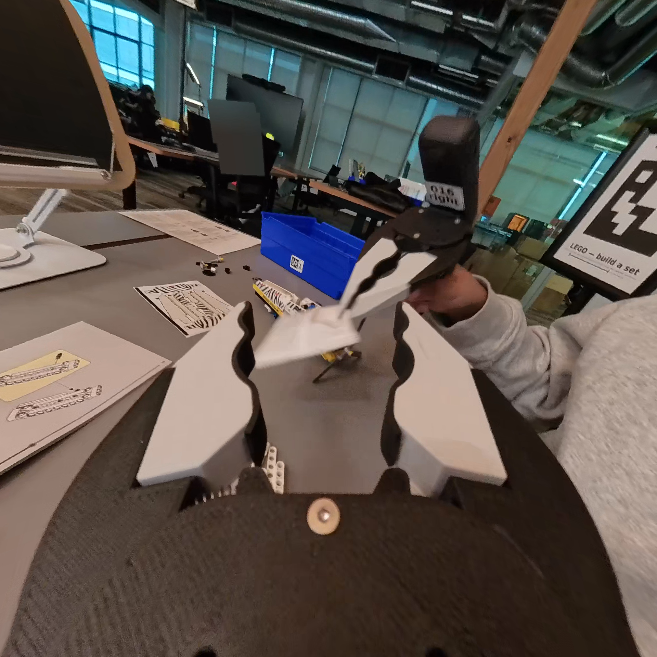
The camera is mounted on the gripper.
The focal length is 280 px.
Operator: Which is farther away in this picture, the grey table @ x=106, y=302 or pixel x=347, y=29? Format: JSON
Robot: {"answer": "pixel x=347, y=29"}
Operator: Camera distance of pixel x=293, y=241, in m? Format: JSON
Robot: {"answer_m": 0.637}
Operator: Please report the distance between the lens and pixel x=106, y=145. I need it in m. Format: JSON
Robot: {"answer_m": 0.387}
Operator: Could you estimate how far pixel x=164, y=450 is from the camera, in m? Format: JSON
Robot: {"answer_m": 0.065}
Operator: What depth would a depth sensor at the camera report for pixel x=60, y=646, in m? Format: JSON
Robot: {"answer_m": 0.038}
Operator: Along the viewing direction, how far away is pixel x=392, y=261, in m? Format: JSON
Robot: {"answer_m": 0.266}
